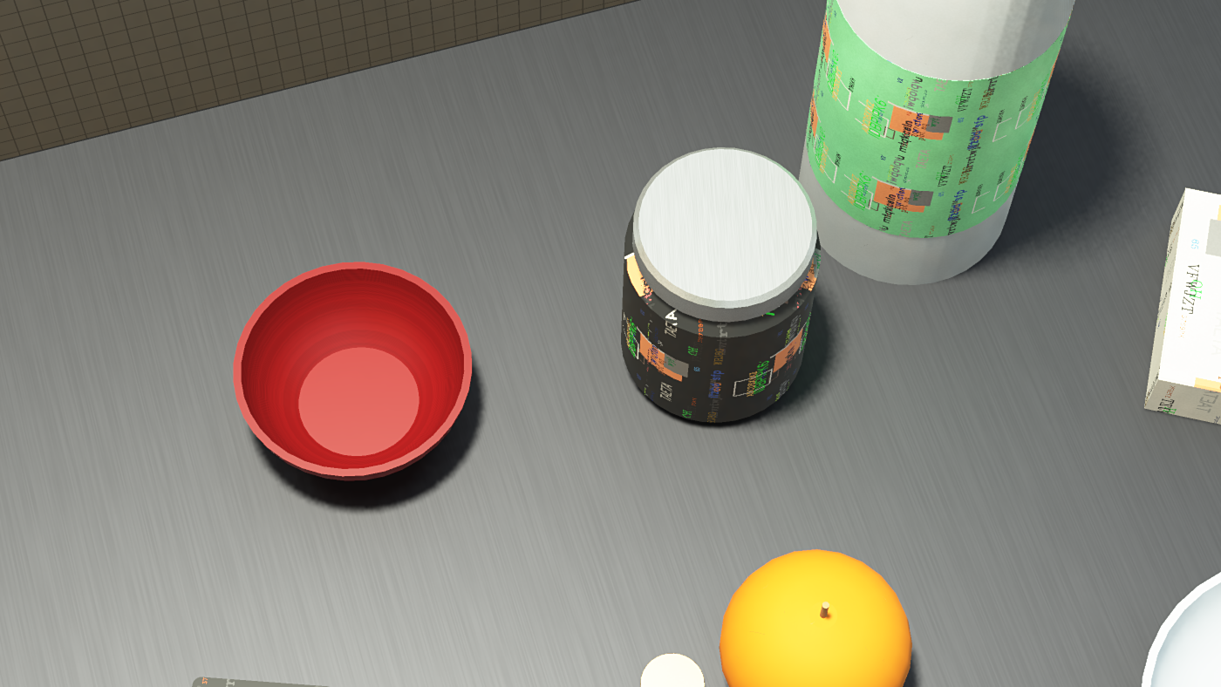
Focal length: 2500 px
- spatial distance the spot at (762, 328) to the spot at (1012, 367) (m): 0.137
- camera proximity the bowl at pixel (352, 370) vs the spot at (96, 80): bowl at pixel (352, 370)
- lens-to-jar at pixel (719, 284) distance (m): 0.908
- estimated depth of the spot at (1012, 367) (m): 1.008
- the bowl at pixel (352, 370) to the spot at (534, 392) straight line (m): 0.073
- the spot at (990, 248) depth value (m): 1.031
